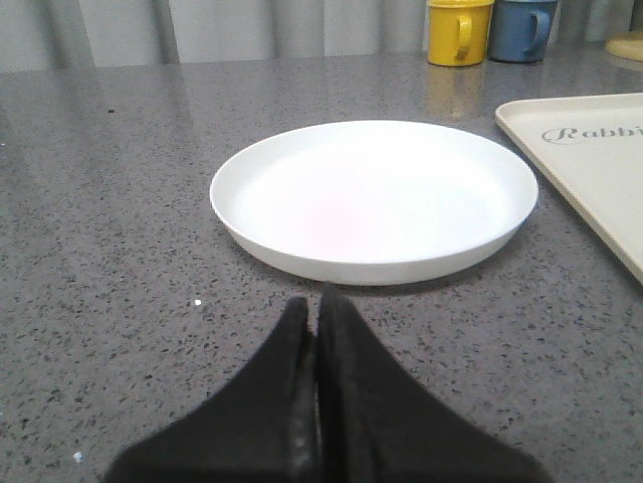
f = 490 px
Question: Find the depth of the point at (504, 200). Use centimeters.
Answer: About 28.4 centimeters.

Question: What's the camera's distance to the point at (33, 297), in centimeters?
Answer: Maybe 23.8 centimeters.

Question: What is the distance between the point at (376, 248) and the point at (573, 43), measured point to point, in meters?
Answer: Looks like 0.576 meters.

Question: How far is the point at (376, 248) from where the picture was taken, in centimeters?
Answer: 25.6 centimeters or so.

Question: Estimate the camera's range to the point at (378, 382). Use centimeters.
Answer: Approximately 7.8 centimeters.

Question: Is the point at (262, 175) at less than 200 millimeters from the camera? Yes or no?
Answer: no

